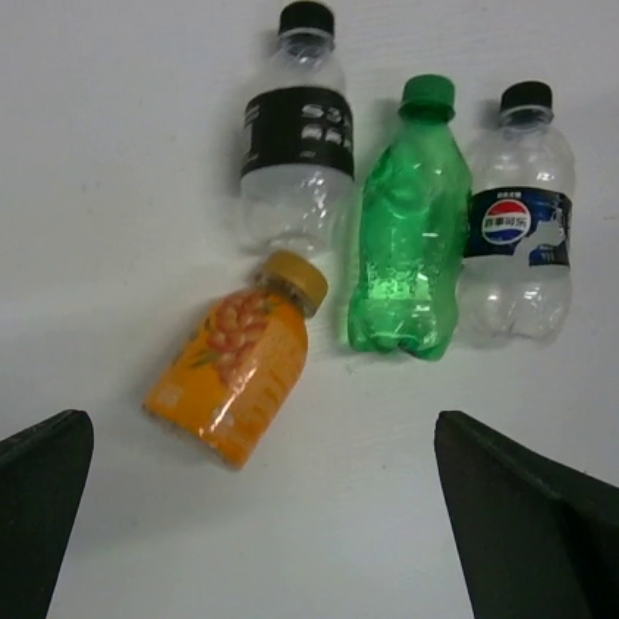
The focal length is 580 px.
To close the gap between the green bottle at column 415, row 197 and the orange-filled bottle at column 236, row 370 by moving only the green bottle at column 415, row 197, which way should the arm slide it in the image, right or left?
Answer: left
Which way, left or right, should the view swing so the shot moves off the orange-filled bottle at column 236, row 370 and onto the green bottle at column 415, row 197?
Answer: right
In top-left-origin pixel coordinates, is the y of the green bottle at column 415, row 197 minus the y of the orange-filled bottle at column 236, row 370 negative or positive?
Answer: negative
